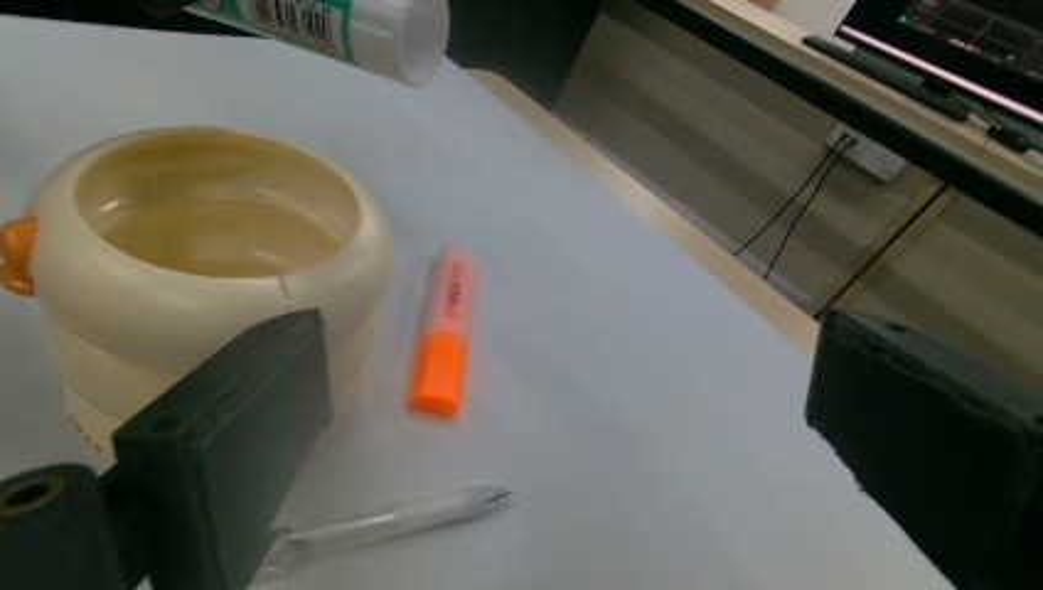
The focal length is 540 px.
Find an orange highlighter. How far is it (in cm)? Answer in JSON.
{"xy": [436, 392], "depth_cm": 24.5}
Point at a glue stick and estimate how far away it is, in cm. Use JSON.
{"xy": [384, 35], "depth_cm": 13.0}
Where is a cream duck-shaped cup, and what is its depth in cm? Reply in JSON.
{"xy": [198, 229], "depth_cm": 20.9}
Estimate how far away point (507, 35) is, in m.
1.224
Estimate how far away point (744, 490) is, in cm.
28.0
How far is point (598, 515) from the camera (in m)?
0.240
